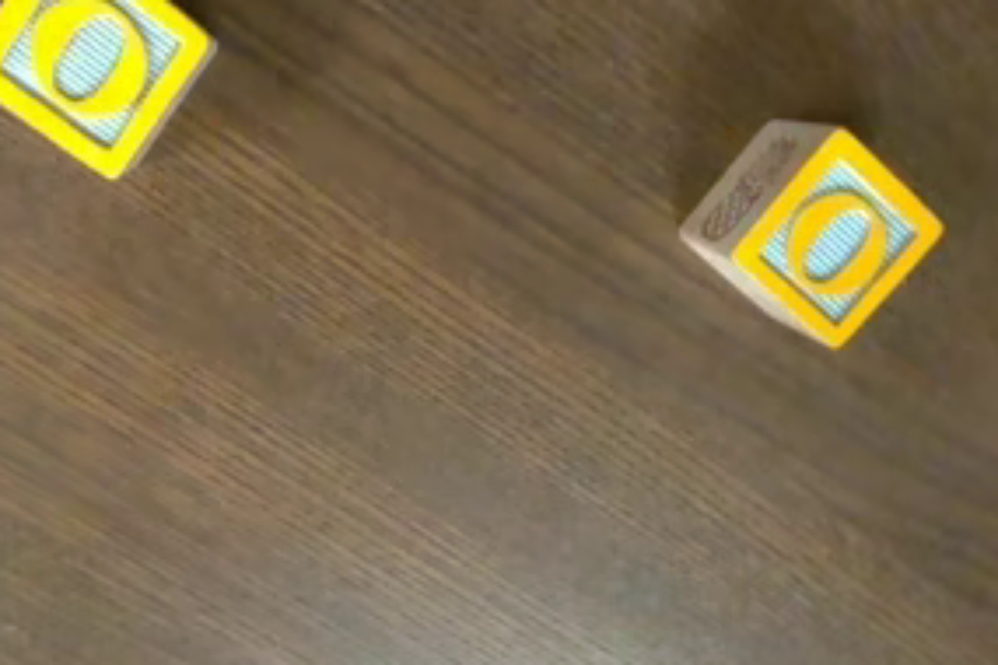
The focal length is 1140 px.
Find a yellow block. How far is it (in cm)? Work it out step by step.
Pixel: (845, 236)
Endpoints: (781, 301), (894, 177)
Span in pixels = √((894 − 781)² + (301 − 177)²) = 168 px
Physical span ≈ 3.0 cm
Distance from the camera = focal length × physical span ÷ span in pixels = 1140 × 3.0 ÷ 168 = 20.4 cm
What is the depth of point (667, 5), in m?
0.225
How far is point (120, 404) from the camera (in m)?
0.242
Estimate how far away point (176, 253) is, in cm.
23.3
